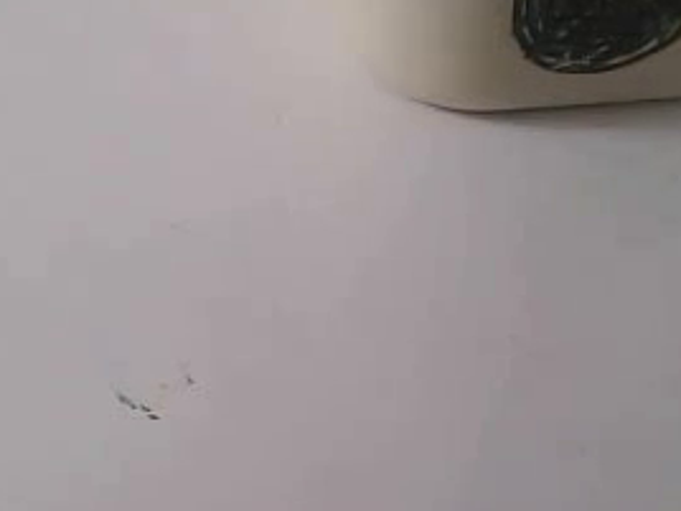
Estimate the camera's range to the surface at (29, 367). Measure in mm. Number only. 336
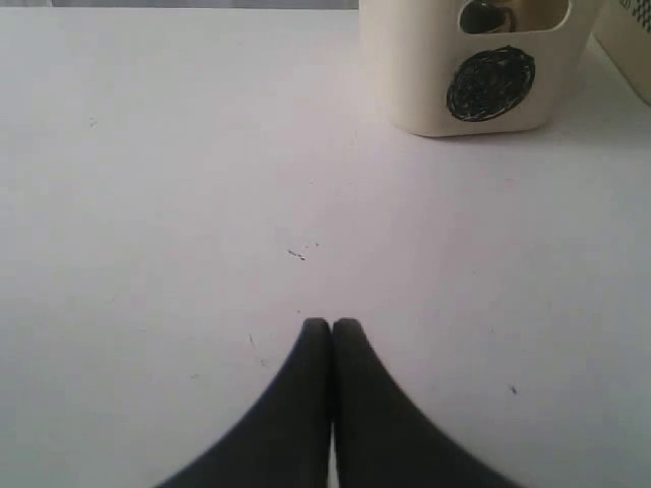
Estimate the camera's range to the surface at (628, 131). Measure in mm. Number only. 444
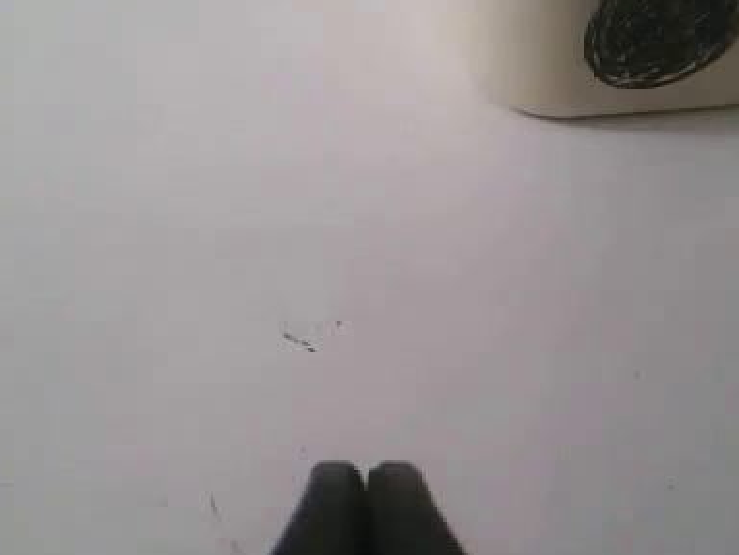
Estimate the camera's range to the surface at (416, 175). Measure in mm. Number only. 409
